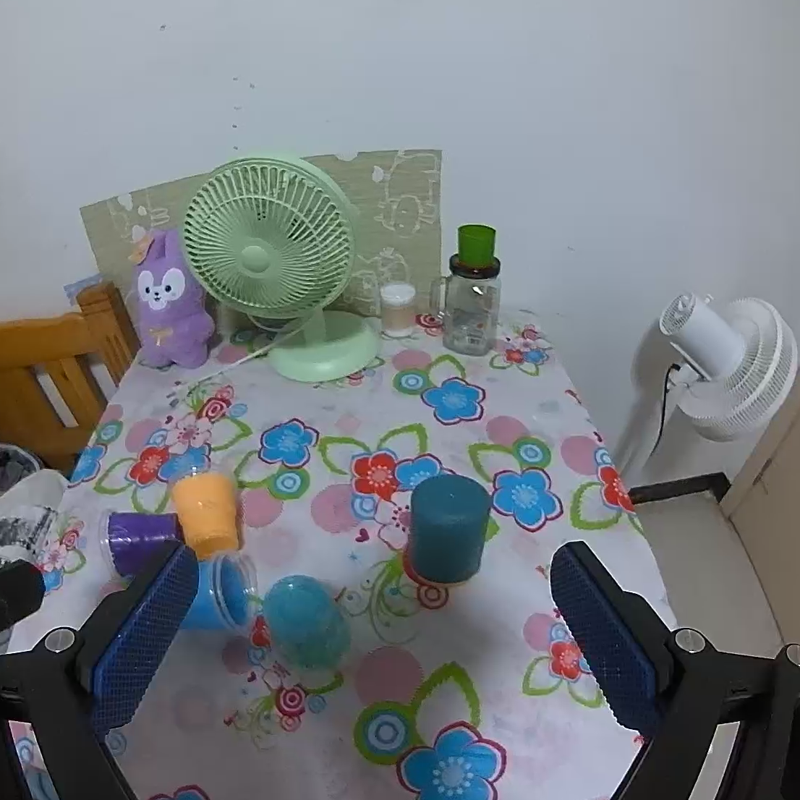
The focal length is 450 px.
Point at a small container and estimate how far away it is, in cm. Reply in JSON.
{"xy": [398, 296], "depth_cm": 65.9}
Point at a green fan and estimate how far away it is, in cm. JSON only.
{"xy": [270, 244], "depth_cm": 44.5}
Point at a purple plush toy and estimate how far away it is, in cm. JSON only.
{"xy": [178, 328], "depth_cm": 63.6}
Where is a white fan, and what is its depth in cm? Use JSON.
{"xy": [740, 354], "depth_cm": 58.0}
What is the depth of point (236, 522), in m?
0.460
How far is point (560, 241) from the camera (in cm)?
67.0
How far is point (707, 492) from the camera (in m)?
1.237
